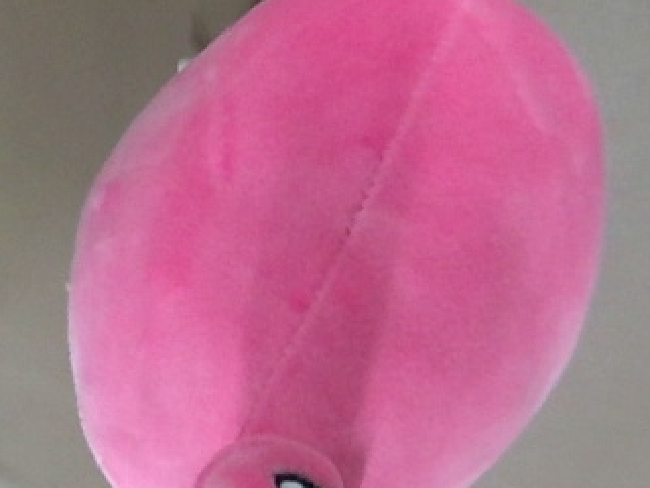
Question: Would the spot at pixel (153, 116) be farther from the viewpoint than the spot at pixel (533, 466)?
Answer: No.

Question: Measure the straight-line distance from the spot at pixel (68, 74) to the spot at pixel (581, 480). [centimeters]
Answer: 52.7 cm.

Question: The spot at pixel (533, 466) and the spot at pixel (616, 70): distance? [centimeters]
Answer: 35.4 cm.

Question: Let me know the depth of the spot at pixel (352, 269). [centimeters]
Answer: 16.5 cm.

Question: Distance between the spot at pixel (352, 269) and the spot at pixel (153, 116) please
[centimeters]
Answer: 7.2 cm.

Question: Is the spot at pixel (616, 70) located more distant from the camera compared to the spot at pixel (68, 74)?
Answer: No.

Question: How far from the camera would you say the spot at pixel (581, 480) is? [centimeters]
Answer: 66.1 cm.

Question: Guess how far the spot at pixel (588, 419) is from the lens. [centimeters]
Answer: 62.2 cm.

